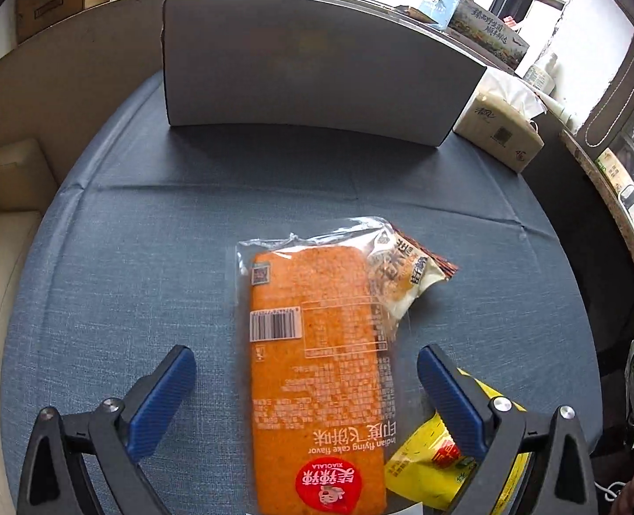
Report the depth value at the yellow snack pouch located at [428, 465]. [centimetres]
8.5 cm
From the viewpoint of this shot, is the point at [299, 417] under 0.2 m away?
yes
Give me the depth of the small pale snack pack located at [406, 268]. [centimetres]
14.2 cm
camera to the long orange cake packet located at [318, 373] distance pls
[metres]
0.099 m
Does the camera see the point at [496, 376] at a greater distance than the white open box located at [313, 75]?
no
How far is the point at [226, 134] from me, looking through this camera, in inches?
7.8 in
